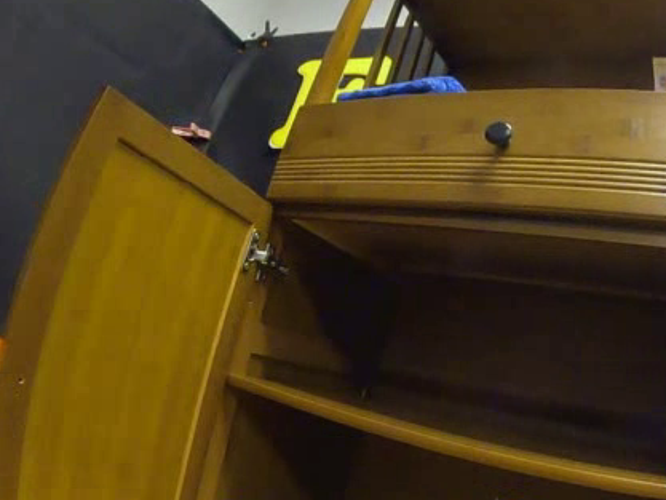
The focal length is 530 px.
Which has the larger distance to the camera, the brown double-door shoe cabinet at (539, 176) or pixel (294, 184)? Pixel (294, 184) is the farther one.
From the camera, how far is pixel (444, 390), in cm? I'd estimate 77.3 cm.
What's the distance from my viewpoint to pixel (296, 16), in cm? Close to 219.1 cm.
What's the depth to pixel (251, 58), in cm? Pixel (251, 58) sits about 152.6 cm away.
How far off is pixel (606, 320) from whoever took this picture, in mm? The depth is 684 mm.
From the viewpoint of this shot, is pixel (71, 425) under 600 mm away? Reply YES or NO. YES.
